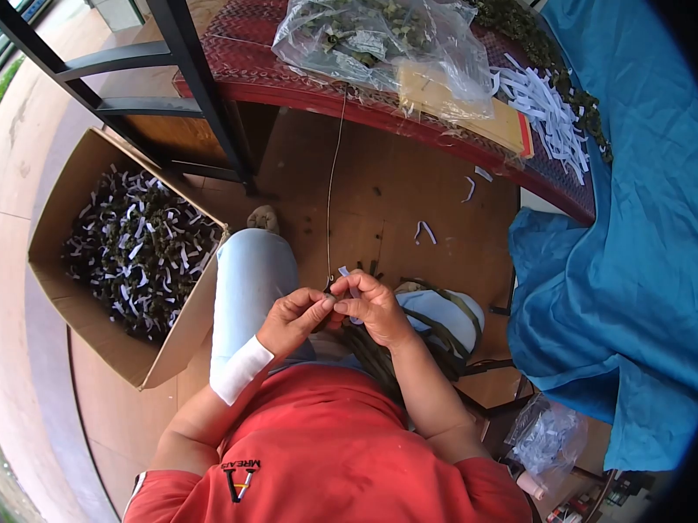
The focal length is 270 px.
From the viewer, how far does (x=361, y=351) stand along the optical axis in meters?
0.486

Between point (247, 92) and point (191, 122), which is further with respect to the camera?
point (191, 122)

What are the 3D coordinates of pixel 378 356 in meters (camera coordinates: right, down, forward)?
(0.056, 0.173, 0.467)

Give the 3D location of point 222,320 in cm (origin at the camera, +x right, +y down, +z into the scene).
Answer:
(-19.5, 9.3, 37.9)

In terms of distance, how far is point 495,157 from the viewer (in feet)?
1.148

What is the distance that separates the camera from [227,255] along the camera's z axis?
37.5 centimetres

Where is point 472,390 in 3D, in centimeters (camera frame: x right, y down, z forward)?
(57.5, 58.5, 103.7)

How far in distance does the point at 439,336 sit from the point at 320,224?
51.3 cm

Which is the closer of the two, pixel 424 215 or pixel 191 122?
pixel 191 122

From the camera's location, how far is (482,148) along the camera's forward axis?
343 mm

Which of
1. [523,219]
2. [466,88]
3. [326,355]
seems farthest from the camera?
[523,219]

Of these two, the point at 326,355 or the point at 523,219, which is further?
the point at 523,219

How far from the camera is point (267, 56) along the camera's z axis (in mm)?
279

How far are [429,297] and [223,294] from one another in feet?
1.245

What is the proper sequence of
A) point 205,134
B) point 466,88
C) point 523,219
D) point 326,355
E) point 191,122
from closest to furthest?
point 466,88
point 191,122
point 205,134
point 326,355
point 523,219

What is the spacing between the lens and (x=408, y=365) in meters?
0.347

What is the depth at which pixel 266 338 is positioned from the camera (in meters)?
0.310

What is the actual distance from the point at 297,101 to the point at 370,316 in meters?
0.303

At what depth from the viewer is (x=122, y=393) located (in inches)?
24.42

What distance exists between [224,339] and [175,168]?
0.582m

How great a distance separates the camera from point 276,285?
0.387 metres

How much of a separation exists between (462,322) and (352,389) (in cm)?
22.7

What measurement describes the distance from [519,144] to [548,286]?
472 mm
